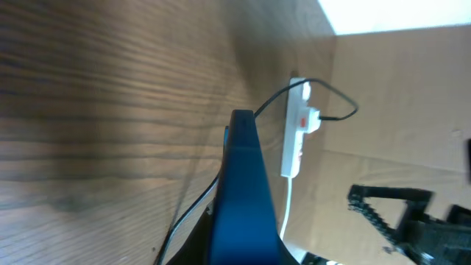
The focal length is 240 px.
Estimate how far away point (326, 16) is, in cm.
68.0
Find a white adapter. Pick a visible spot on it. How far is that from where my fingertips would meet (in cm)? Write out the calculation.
Where the fingertips would meet: at (235, 217), depth: about 9.5 cm
White adapter: at (303, 121), depth: about 45.7 cm
Forward = object depth - fingertip depth = 45.7 - 9.5 = 36.2 cm
Right of the fingertips: about 12.7 cm
Down from the fingertips: about -5.4 cm
Total distance = sqrt(forward^2 + right^2 + down^2) = sqrt(36.2^2 + 12.7^2 + (-5.4)^2) = 38.7 cm
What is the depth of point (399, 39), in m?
0.73
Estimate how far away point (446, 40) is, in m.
0.67
